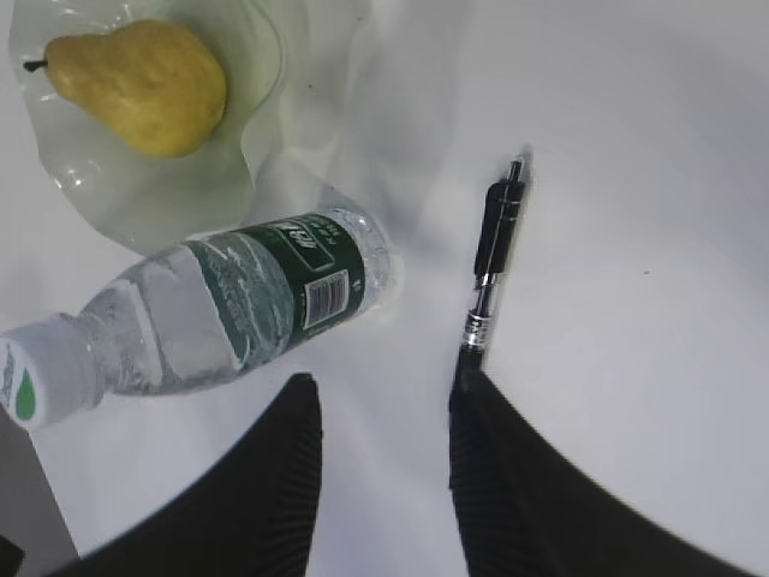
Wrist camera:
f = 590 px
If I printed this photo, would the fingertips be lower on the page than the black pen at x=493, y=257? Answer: yes
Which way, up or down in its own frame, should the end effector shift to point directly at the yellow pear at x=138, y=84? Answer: up
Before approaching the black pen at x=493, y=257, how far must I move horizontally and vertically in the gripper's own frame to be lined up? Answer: right 54 mm, down 36 mm
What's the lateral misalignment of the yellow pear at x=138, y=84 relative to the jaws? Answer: left 120 mm
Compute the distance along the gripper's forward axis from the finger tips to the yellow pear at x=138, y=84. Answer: about 218 mm
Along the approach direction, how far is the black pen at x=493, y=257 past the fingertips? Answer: about 148 mm
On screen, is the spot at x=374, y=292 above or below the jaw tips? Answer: above
